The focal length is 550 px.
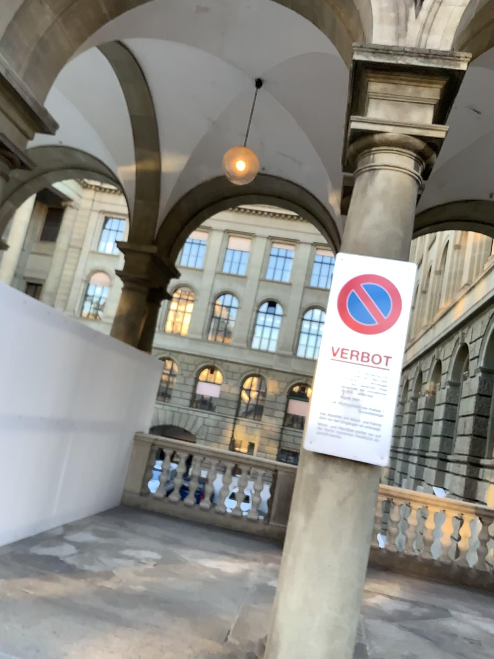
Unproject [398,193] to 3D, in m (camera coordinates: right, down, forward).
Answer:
(0.82, -0.70, 2.97)

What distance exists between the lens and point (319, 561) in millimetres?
2594

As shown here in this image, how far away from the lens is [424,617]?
497 cm

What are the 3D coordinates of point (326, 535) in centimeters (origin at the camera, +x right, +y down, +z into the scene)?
(38, 100, 260)

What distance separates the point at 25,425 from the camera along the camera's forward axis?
4844 mm

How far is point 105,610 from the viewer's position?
3.73 m

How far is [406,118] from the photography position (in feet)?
9.71

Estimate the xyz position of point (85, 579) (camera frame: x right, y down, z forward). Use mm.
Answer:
(-1225, 1950, 4199)

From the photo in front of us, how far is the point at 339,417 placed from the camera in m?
2.67

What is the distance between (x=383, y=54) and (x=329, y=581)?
107 inches

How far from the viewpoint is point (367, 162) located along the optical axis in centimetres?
296

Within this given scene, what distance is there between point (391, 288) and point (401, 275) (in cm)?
9

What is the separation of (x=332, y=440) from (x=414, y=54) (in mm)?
2073

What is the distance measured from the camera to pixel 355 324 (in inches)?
108

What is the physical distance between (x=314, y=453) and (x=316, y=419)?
16cm

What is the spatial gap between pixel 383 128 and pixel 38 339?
3.34 metres

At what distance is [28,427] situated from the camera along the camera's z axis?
16.0 feet

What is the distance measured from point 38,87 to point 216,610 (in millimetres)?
4232
